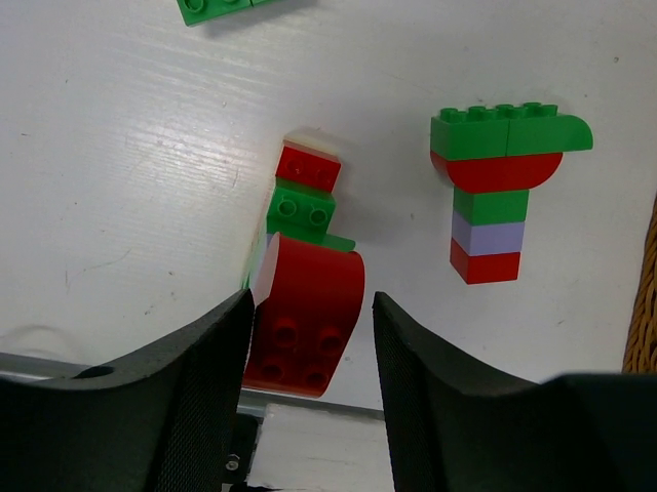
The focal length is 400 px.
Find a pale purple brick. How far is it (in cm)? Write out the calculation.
Pixel: (494, 238)
Edges: (451, 231), (521, 243)
Apparent span = √((521 - 451)² + (243 - 231)²) = 71 px
Physical span ≈ 4.1 cm
Distance from the camera = focal length · physical span / apparent span = 400 · 4.1 / 71 = 23.1 cm
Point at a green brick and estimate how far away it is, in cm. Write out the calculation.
Pixel: (500, 207)
Edges: (454, 205), (527, 208)
Apparent span = √((527 - 454)² + (208 - 205)²) = 73 px
Physical span ≈ 4.0 cm
Distance from the camera = focal length · physical span / apparent span = 400 · 4.0 / 73 = 21.9 cm
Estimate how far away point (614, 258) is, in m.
0.277
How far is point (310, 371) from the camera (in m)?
0.149
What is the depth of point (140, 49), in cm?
20.8
